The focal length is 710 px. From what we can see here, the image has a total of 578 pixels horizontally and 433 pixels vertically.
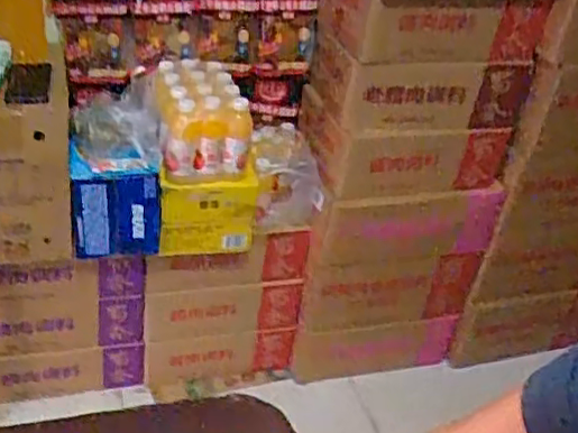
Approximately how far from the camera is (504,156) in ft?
4.950

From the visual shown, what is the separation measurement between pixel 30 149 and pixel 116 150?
6.12 inches

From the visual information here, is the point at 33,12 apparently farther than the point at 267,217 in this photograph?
No

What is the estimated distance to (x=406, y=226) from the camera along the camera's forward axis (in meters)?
1.560

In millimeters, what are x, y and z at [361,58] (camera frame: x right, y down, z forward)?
(143, -315, 1446)

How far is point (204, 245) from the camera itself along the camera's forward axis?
4.750ft

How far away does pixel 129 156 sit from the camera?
4.188 feet

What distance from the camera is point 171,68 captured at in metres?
1.381

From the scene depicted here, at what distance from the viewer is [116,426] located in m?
0.744

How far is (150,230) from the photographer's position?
4.528 ft

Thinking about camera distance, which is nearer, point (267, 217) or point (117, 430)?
point (117, 430)

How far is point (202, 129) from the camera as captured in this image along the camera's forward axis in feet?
4.208

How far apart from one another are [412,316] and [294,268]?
1.159 feet

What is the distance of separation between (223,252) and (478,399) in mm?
857

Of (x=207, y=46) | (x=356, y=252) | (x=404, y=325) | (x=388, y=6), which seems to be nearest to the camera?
(x=388, y=6)

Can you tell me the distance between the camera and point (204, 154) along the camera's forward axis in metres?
1.308

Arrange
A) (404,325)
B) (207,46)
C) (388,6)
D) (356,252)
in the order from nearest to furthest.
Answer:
(388,6)
(207,46)
(356,252)
(404,325)

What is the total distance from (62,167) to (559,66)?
95.5 centimetres

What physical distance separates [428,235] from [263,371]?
526 mm

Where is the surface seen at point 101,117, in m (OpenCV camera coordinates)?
(-0.345, -0.183, 1.281)

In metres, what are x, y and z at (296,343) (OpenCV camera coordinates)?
(0.017, 0.308, 1.724)

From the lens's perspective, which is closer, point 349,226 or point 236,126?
point 236,126

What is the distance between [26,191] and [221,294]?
51.4cm
